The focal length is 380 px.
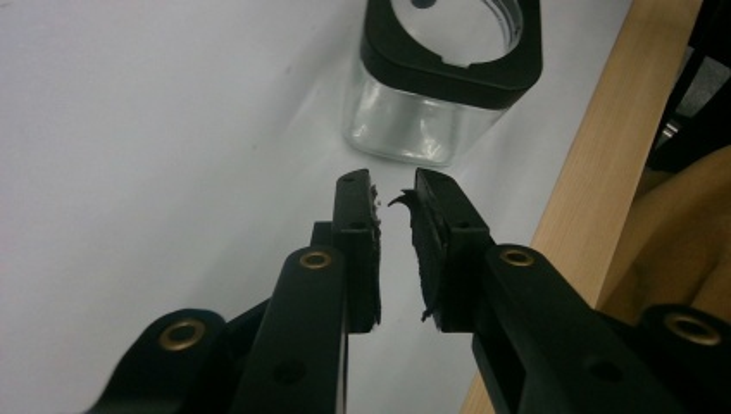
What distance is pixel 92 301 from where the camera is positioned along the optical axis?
169 millimetres

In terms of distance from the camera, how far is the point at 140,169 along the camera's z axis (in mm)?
190

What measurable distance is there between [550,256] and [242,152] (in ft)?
0.636

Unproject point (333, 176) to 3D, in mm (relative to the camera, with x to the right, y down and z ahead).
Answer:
(-18, -17, 210)

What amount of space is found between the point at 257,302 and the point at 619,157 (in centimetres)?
26.8

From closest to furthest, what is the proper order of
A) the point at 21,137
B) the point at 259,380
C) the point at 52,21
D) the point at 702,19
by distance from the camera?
1. the point at 259,380
2. the point at 21,137
3. the point at 52,21
4. the point at 702,19

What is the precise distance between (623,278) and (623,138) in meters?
0.103

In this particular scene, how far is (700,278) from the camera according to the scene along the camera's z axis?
0.244 m

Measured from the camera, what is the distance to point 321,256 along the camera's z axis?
0.248 ft

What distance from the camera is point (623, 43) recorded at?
30.5 cm

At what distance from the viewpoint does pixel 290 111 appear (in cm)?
21.7

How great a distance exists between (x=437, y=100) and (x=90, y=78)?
0.606ft

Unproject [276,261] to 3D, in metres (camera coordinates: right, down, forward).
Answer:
(-0.045, 0.027, 0.191)

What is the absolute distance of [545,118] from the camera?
251mm

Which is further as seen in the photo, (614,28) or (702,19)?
(702,19)

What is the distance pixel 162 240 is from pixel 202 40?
4.73 inches

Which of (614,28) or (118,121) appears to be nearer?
(118,121)

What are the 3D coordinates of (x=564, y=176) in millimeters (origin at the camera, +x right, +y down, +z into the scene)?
(137, -21, 256)

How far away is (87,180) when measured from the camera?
0.184 m

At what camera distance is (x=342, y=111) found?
224 mm

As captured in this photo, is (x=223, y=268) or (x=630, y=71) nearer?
(x=223, y=268)

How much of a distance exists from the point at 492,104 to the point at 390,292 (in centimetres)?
10.5

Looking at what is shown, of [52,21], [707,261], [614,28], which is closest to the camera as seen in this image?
[52,21]
